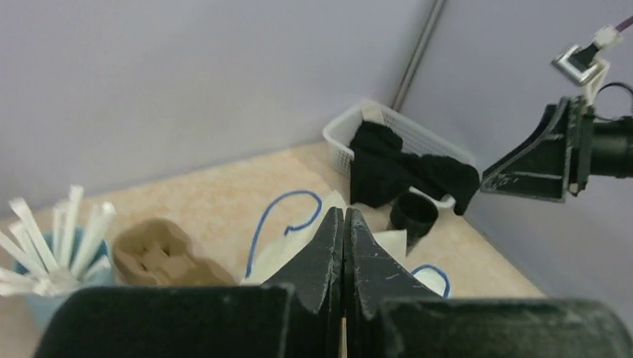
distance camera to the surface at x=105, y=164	0.780 m
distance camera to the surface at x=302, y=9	0.789 m
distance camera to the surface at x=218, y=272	0.667 m
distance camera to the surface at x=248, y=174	0.943 m
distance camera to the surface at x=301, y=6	0.782 m
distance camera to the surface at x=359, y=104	1.084 m
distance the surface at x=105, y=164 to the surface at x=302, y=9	0.481 m
